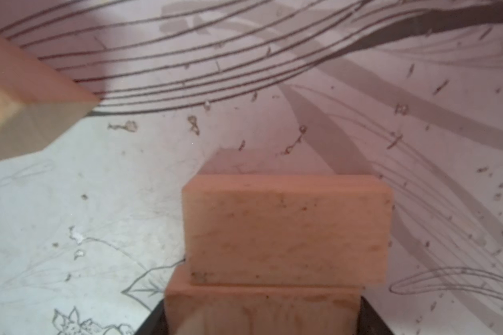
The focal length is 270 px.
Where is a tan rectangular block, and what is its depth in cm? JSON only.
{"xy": [238, 329], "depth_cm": 8.3}
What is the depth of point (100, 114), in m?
0.087
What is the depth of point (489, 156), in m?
0.087
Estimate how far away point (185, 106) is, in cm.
8.6
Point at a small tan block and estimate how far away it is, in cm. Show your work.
Position in the image: (270, 229)
Opposite edges: (184, 230), (389, 230)
Span in pixels = 389 - 184 = 205 px
True span ≈ 5.9 cm
Distance = focal length × true span / span in pixels = 270 × 5.9 / 205 = 7.8 cm
